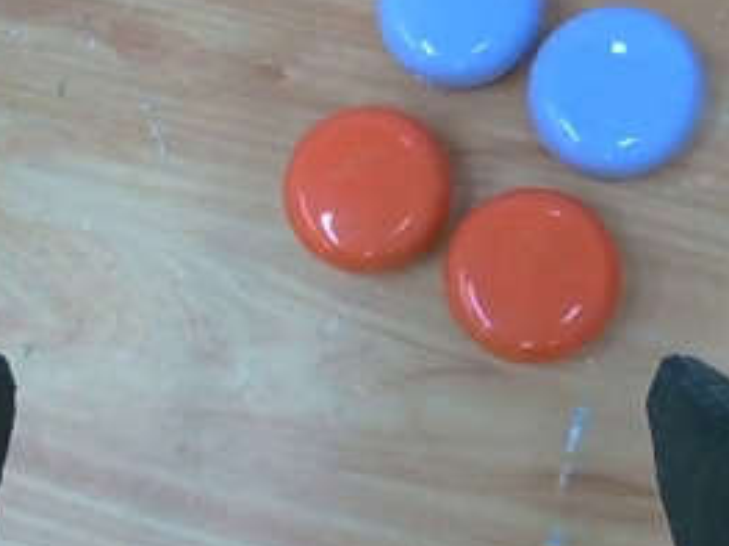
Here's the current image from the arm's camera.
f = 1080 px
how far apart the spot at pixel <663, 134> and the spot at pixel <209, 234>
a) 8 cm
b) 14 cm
b

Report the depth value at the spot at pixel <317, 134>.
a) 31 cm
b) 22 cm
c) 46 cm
a

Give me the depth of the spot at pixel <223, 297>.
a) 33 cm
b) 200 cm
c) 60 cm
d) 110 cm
a

